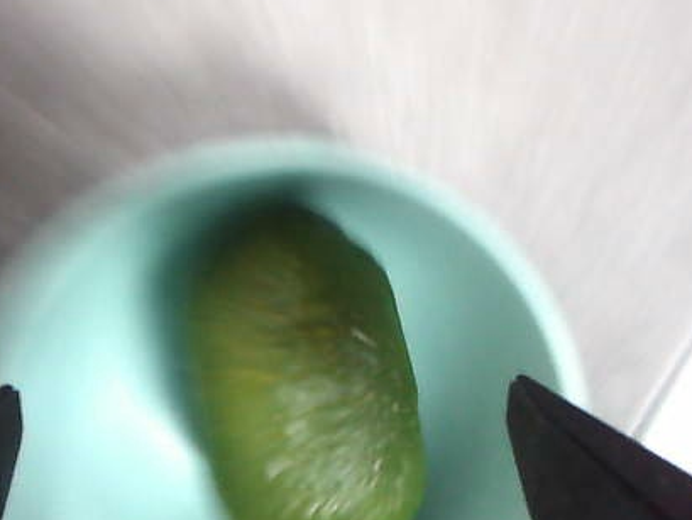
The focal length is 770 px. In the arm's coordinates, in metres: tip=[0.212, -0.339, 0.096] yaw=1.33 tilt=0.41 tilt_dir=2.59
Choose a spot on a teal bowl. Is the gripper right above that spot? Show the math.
Teal bowl: at (105, 490)
Going straight down, the gripper lands at: (252, 369)
Gap right in the image: about -0.032 m
Gap up in the image: about -0.036 m
Image right, in the arm's axes = (cos(yaw), sin(yaw)) = (cos(1.33), sin(1.33)) = (0.238, 0.971)
Image up, in the arm's axes = (-sin(yaw), cos(yaw)) = (-0.971, 0.238)
Move = gap right * image right + gap up * image up = -0.032 * (0.238, 0.971) + (-0.036) * (-0.971, 0.238) = (0.027, -0.040) m
Goal = tip + move = (0.212, -0.339) + (0.027, -0.040) = (0.239, -0.379) m
Length of the move = sqrt(0.027^2 + (-0.040)^2) = 0.048 m
Lined up (within 0.02 m)? 0.048 >= 0.02, so no
